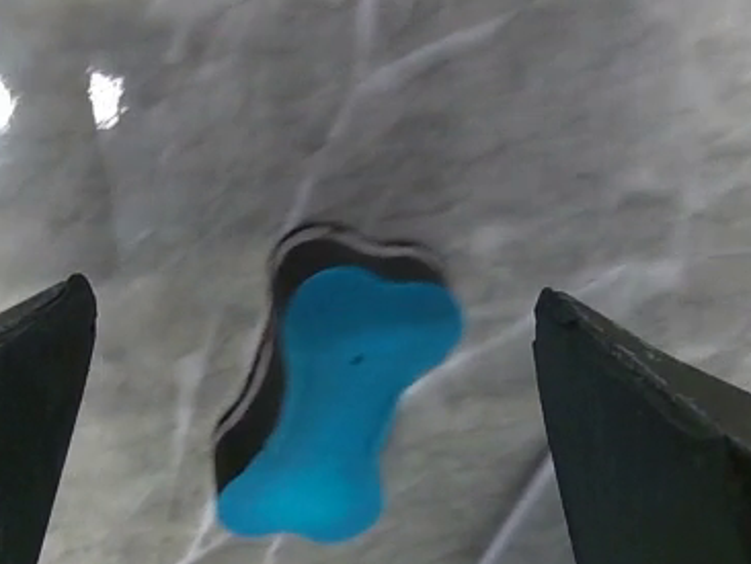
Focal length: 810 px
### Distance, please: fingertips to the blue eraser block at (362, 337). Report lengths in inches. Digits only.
0.5

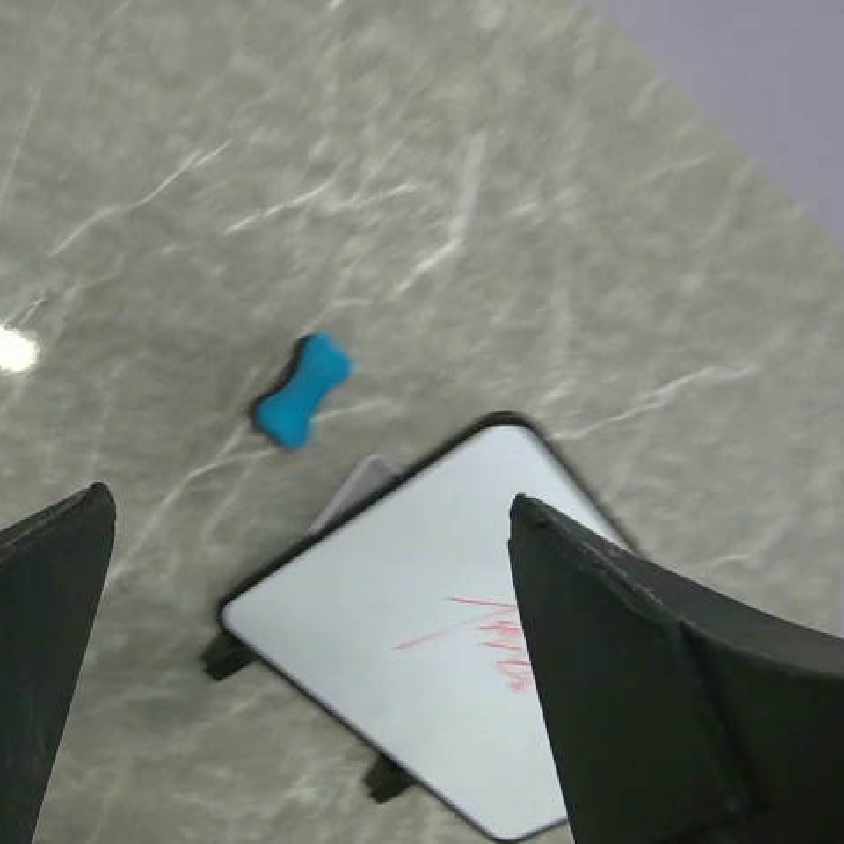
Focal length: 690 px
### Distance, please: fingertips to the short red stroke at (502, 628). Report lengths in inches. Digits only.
10.8

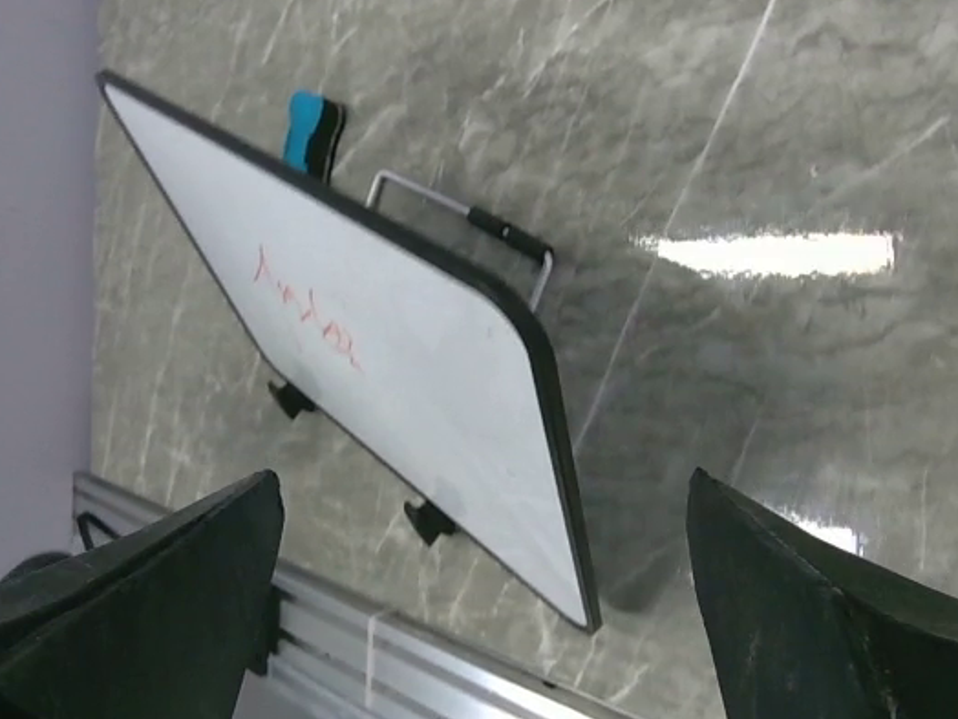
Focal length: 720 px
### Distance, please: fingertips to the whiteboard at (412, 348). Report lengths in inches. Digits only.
4.4

